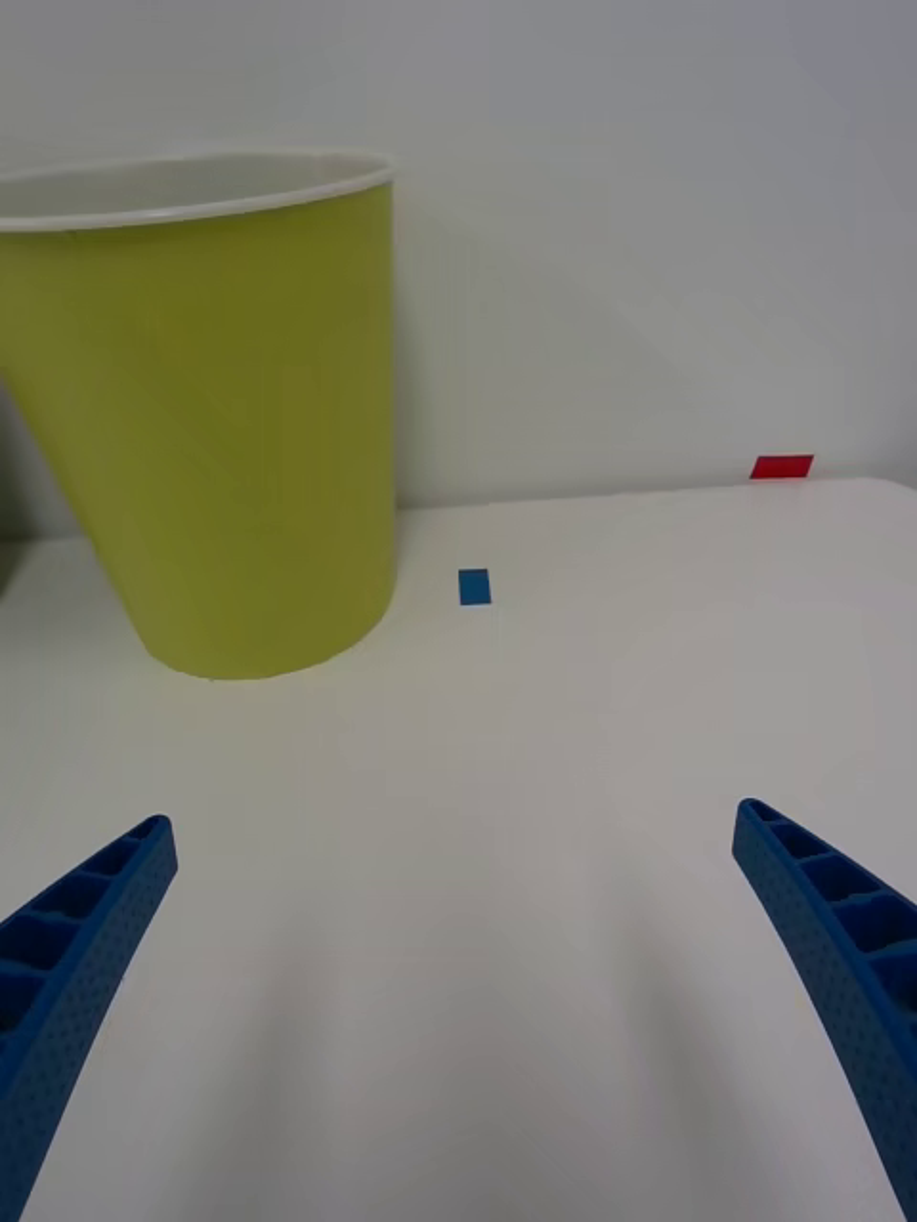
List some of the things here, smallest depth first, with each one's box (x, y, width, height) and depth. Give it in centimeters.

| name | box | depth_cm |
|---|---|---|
| yellow-green paper cup | [0, 151, 394, 527] | 28.5 |
| blue square sticker | [458, 569, 33, 36] | 47.0 |

